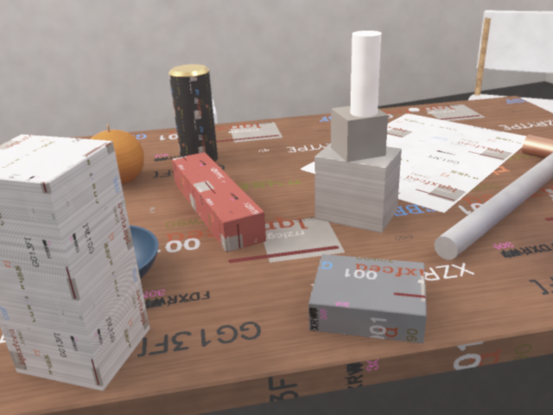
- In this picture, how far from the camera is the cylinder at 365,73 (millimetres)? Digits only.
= 506
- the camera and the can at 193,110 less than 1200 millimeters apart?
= yes
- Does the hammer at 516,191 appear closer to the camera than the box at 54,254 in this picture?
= no
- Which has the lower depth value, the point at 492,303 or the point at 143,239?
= point at 492,303
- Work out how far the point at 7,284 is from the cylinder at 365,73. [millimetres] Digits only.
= 356
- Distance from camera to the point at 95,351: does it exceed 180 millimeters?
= yes
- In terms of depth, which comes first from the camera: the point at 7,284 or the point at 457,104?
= point at 7,284
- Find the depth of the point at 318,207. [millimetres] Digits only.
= 583
